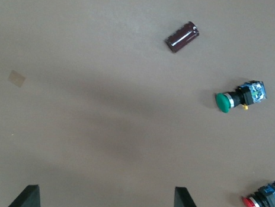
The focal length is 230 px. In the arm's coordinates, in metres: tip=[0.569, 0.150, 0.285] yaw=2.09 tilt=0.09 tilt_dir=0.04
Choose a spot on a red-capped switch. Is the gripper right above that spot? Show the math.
Red-capped switch: at (265, 197)
Where the gripper would land: (123, 109)
Error right in the image ≈ 0.283 m
Error up in the image ≈ -0.176 m
Image right, in the arm's axes = (cos(yaw), sin(yaw)) = (cos(2.09), sin(2.09)) = (-0.496, 0.868)
Image up, in the arm's axes = (-sin(yaw), cos(yaw)) = (-0.868, -0.496)
Move = error right × image right + error up × image up = 0.283 × (-0.496, 0.868) + (-0.176) × (-0.868, -0.496) = (0.012, 0.333) m
Target = tip + move = (0.569, 0.150) + (0.012, 0.333) = (0.581, 0.483) m
Distance to move = √(0.012² + 0.333²) = 0.333 m
Lined up (within 0.02 m)? 0.333 ≥ 0.02, so no
